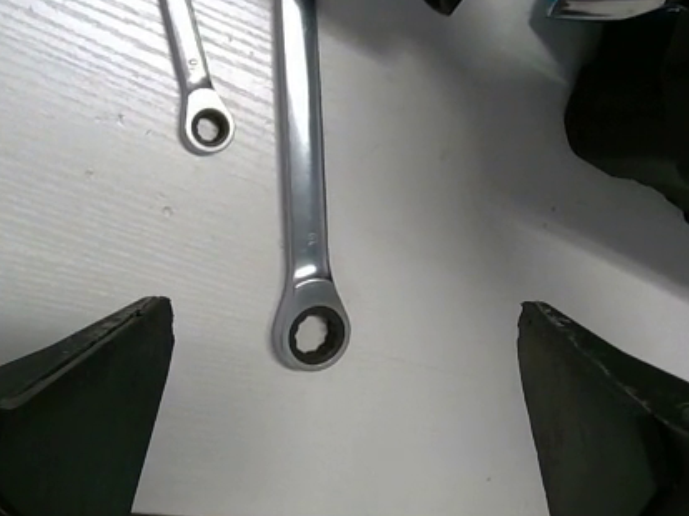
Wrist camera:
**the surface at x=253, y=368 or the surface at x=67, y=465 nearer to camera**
Of the two, the surface at x=253, y=368 and the surface at x=67, y=465, the one nearest the camera is the surface at x=67, y=465.

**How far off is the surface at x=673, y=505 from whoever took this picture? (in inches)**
Seen from the camera, the surface at x=673, y=505 lies at a depth of 2.8 in.

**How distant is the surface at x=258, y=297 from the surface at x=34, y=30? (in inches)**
The actual distance between the surface at x=34, y=30 and the surface at x=258, y=297 is close to 5.6 in.

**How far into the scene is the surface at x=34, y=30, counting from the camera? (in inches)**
The surface at x=34, y=30 sits 9.8 in from the camera.

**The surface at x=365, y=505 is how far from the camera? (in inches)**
The surface at x=365, y=505 appears at a camera distance of 13.7 in.

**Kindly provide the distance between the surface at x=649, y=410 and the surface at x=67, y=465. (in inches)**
distance from the surface at x=649, y=410 to the surface at x=67, y=465 is roughly 3.3 in

